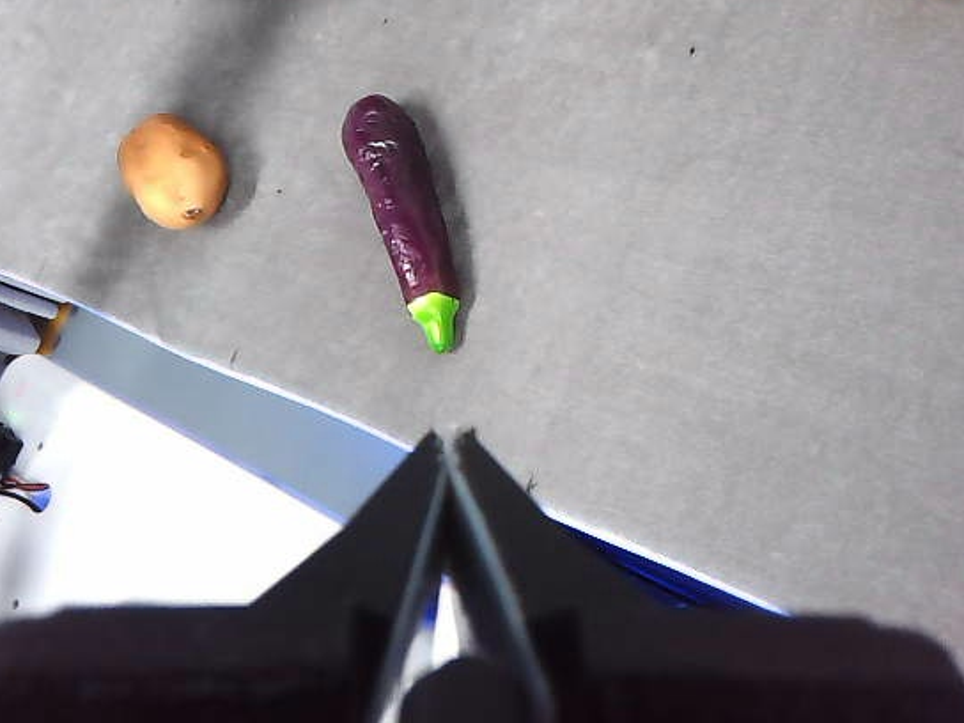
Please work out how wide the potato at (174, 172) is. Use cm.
roughly 6.2 cm
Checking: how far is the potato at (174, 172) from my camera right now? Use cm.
I'd estimate 51.5 cm.
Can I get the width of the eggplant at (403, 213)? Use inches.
About 1.5 in.
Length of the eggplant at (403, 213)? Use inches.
Roughly 5.9 in at its longest.
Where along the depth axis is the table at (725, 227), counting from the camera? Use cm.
Estimated at 39.6 cm.
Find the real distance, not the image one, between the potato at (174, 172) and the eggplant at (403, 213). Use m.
I'd say 0.169 m.
